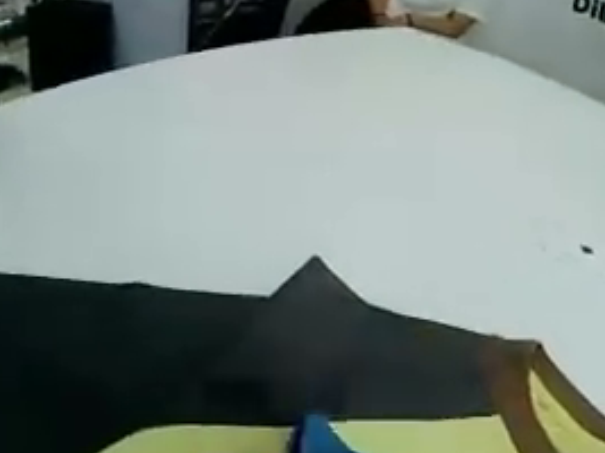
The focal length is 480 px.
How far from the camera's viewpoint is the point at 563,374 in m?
0.20

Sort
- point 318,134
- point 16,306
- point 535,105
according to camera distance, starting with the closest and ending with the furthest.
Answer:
1. point 16,306
2. point 318,134
3. point 535,105

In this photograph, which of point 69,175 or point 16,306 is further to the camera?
point 69,175

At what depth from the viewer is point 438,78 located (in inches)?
24.07

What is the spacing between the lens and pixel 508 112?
547 millimetres

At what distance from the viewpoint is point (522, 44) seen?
2162 millimetres

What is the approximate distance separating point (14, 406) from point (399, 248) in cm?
21.6

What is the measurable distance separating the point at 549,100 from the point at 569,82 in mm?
1824

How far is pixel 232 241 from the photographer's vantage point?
0.849ft

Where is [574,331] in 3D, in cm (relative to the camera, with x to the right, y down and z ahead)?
(15.3, 5.6, 23.3)

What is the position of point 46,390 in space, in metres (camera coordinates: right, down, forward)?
(-0.101, 0.064, 0.162)

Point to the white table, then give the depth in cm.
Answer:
(261,177), 31.9 cm

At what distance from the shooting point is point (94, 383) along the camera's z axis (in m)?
0.17

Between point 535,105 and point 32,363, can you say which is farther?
point 535,105

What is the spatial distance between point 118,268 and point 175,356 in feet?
0.23

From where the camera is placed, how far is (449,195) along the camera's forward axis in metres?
0.34

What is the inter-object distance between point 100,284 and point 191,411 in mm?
89

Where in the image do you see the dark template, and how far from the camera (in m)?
[23, 359], 0.172 m

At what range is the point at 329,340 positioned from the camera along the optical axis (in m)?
0.20
